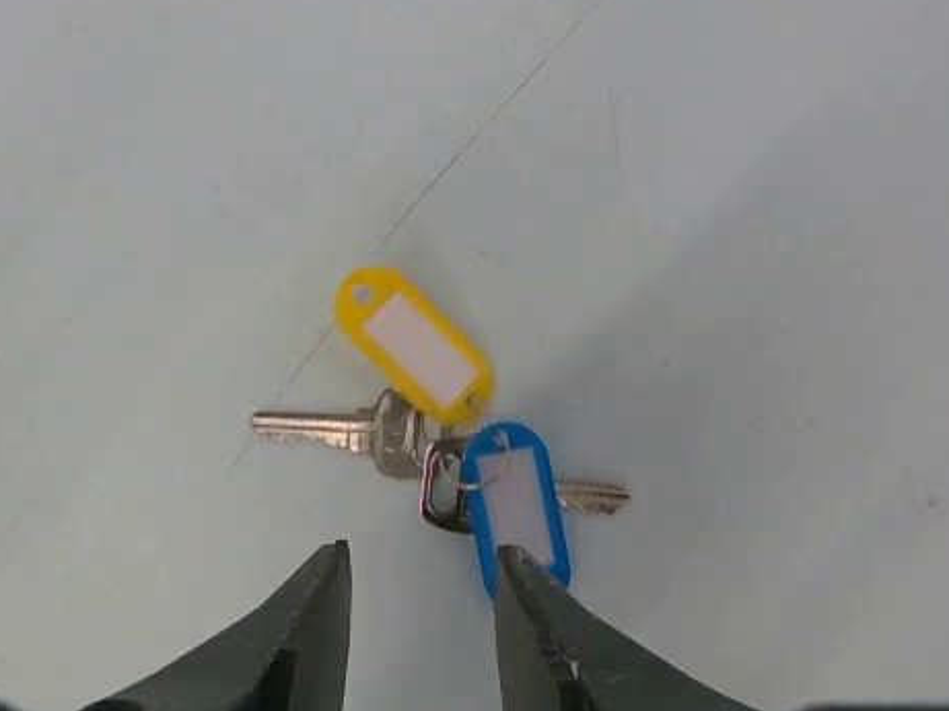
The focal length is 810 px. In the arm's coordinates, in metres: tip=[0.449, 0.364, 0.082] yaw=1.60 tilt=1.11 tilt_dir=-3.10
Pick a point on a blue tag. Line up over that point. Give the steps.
Blue tag: pixel (517, 503)
Spot straight below the gripper: (429, 588)
Error right in the picture ~ 0.023 m
Error up in the picture ~ 0.021 m
Picture right, in the arm's axes = (cos(yaw), sin(yaw)) = (cos(1.60), sin(1.60)) = (-0.029, 1.000)
Picture up, in the arm's axes = (-sin(yaw), cos(yaw)) = (-1.000, -0.029)
Move = error right * picture right + error up * picture up = 0.023 * (-0.029, 1.000) + 0.021 * (-1.000, -0.029) = (-0.022, 0.022) m
Target = tip + move = (0.449, 0.364) + (-0.022, 0.022) = (0.427, 0.386) m
Distance to move = sqrt((-0.022)**2 + 0.022**2) = 0.031 m
Lined up before the move (within 0.02 m)? 0.031 >= 0.02, so no
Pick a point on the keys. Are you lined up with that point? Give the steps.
Keys: pixel (377, 427)
Spot straight below the gripper: (429, 588)
Error right in the picture ~ -0.014 m
Error up in the picture ~ 0.043 m
Picture right, in the arm's axes = (cos(yaw), sin(yaw)) = (cos(1.60), sin(1.60)) = (-0.029, 1.000)
Picture up, in the arm's axes = (-sin(yaw), cos(yaw)) = (-1.000, -0.029)
Move = error right * picture right + error up * picture up = -0.014 * (-0.029, 1.000) + 0.043 * (-1.000, -0.029) = (-0.043, -0.015) m
Target = tip + move = (0.449, 0.364) + (-0.043, -0.015) = (0.406, 0.349) m
Distance to move = sqrt((-0.043)**2 + (-0.015)**2) = 0.046 m
Lined up (within 0.02 m)? 0.046 >= 0.02, so no
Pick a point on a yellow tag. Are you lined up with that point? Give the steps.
Yellow tag: pixel (414, 345)
Spot straight below the gripper: (429, 588)
Error right in the picture ~ -0.003 m
Error up in the picture ~ 0.064 m
Picture right, in the arm's axes = (cos(yaw), sin(yaw)) = (cos(1.60), sin(1.60)) = (-0.029, 1.000)
Picture up, in the arm's axes = (-sin(yaw), cos(yaw)) = (-1.000, -0.029)
Move = error right * picture right + error up * picture up = -0.003 * (-0.029, 1.000) + 0.064 * (-1.000, -0.029) = (-0.064, -0.005) m
Target = tip + move = (0.449, 0.364) + (-0.064, -0.005) = (0.385, 0.359) m
Distance to move = sqrt((-0.064)**2 + (-0.005)**2) = 0.064 m
Lined up (within 0.02 m)? 0.064 >= 0.02, so no
